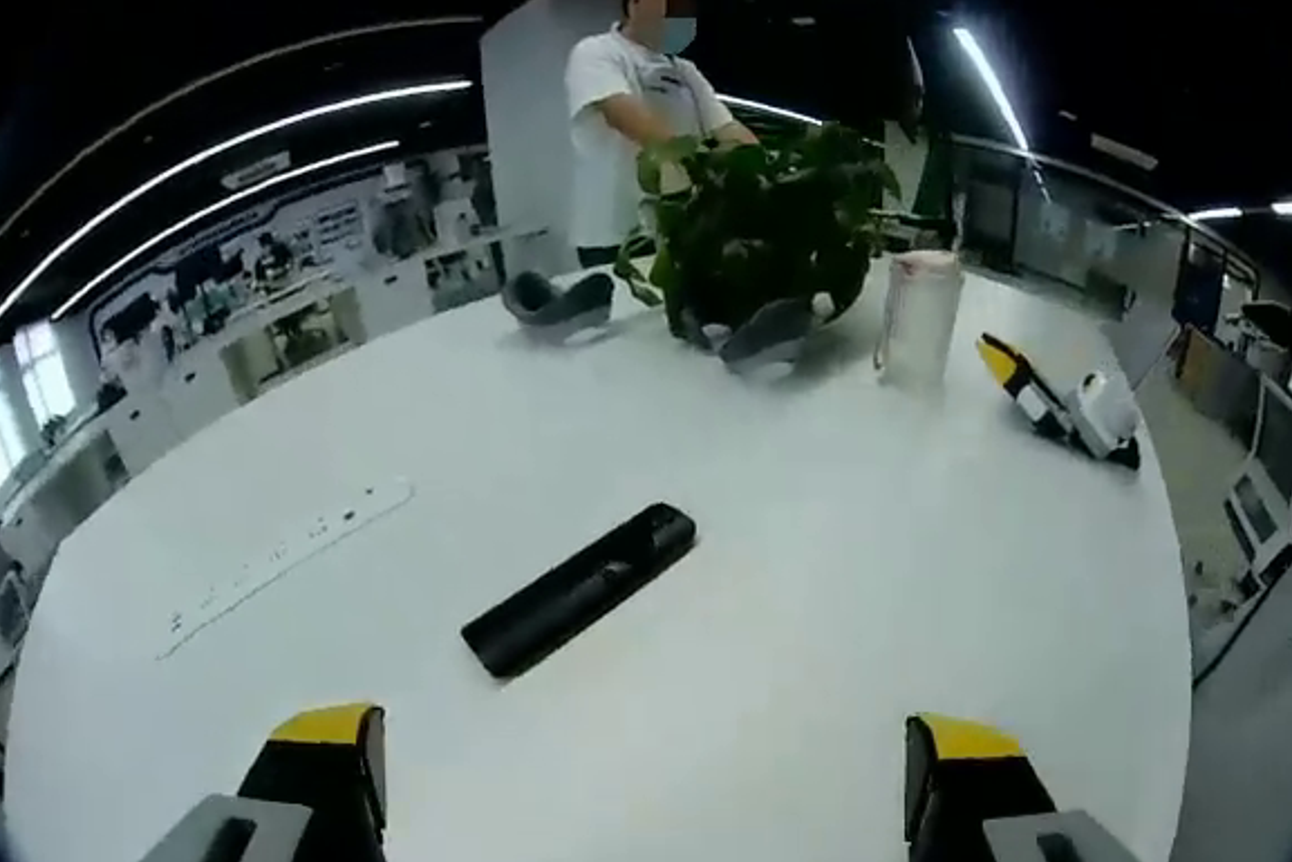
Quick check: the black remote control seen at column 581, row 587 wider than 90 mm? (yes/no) no
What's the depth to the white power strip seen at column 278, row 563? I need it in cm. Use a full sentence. The white power strip seen at column 278, row 563 has a depth from the camera of 29.4 cm.
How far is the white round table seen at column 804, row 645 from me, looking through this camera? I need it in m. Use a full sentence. In camera coordinates, the white round table seen at column 804, row 645 has a depth of 0.225 m.
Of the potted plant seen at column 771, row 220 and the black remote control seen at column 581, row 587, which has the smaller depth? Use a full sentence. Of the potted plant seen at column 771, row 220 and the black remote control seen at column 581, row 587, nearest the camera position is the black remote control.
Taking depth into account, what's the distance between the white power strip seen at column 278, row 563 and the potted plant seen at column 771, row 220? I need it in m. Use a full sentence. The distance separating the white power strip seen at column 278, row 563 and the potted plant seen at column 771, row 220 is roughly 0.586 m.
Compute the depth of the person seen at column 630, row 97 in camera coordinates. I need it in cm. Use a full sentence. The range from the camera to the person seen at column 630, row 97 is 85.6 cm.
